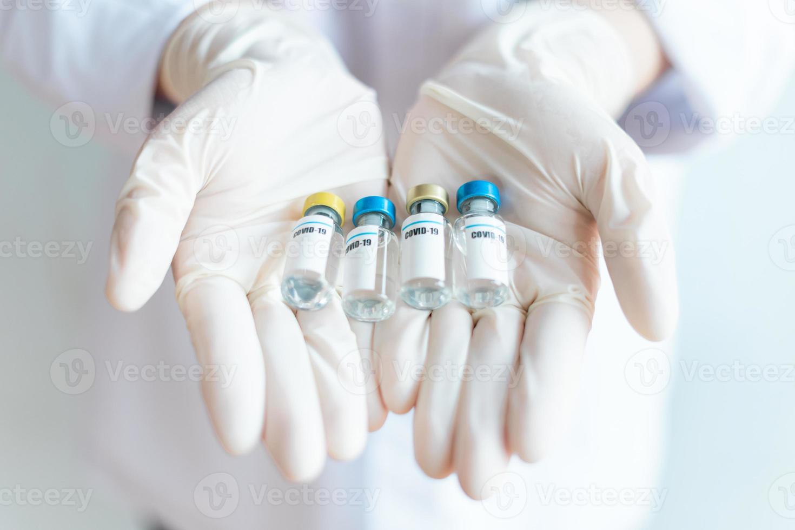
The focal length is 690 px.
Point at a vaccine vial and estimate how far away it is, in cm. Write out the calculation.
Location: (480, 247)
Endpoints: (477, 180), (482, 307)
Size in pixels = √((482 − 477)² + (307 − 180)²) = 127 px
Actual size ≈ 4.1 cm
Depth = focal length × actual size ÷ size in pixels = 690 × 4.1 ÷ 127 = 22.3 cm
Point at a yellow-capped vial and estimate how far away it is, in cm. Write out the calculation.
Location: (426, 248)
Endpoints: (426, 184), (426, 308)
Size in pixels = 308 − 184 = 124 px
Actual size ≈ 4.0 cm
Depth = focal length × actual size ÷ size in pixels = 690 × 4.0 ÷ 124 = 22.3 cm
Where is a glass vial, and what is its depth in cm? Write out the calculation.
Location: (371, 262)
Endpoints: (368, 320), (375, 196)
Size in pixels = √((375 − 368)² + (320 − 196)²) = 124 px
Actual size ≈ 4.1 cm
Depth = focal length × actual size ÷ size in pixels = 690 × 4.1 ÷ 124 = 22.8 cm
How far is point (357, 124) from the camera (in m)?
0.275
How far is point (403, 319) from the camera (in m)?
0.216
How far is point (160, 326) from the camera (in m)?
0.264
